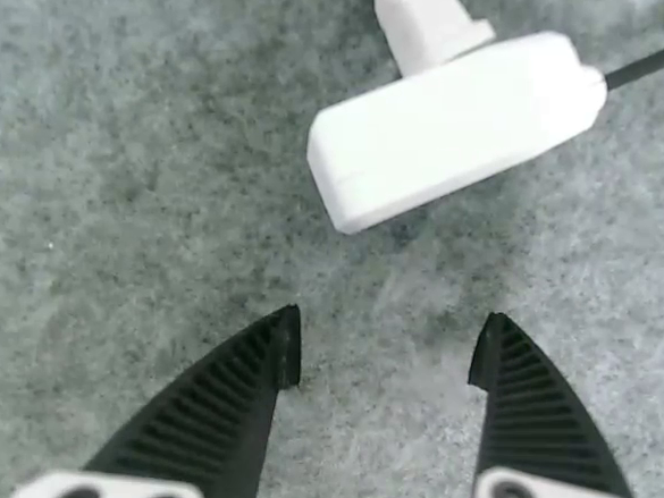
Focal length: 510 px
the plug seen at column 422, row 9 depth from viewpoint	0.09m
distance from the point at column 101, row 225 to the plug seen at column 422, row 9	0.09m
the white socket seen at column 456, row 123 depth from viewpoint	0.09m
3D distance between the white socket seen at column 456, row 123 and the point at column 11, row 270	0.11m
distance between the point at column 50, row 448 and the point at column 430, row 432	0.10m
